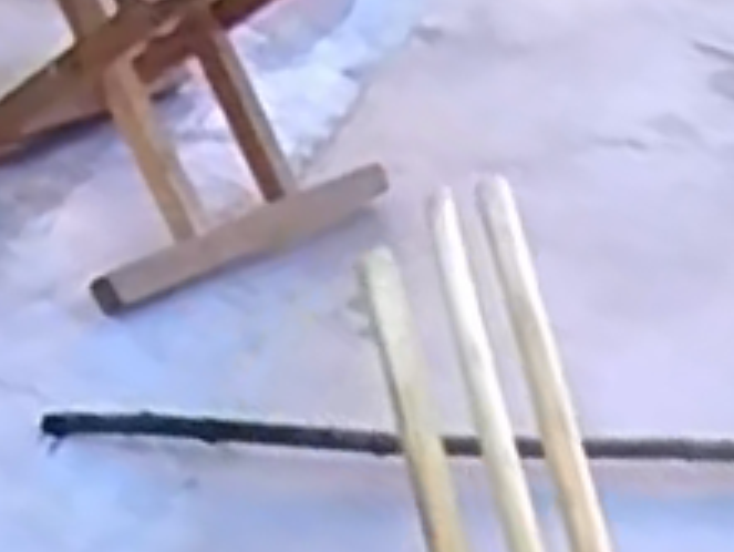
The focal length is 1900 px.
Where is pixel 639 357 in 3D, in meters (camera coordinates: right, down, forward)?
(0.200, 0.060, 1.396)

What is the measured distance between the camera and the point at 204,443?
1.258 meters

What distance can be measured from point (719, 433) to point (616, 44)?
587 mm

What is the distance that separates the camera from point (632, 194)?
1.601 meters

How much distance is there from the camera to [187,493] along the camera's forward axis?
1221 mm

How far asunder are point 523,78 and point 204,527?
0.692m

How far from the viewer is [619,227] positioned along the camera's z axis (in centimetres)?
155.9

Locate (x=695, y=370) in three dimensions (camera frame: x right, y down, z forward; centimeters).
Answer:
(24.0, 6.9, 138.9)

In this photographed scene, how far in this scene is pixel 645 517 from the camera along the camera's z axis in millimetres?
1255

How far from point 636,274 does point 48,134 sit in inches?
18.95

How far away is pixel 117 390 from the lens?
1.283m

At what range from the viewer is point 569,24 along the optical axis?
1846mm

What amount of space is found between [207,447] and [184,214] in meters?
0.220

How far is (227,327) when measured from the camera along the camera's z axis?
1334 mm

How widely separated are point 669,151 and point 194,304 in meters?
0.516

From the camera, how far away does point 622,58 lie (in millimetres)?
1794

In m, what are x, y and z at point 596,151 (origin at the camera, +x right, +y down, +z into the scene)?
(0.200, -0.109, 1.662)
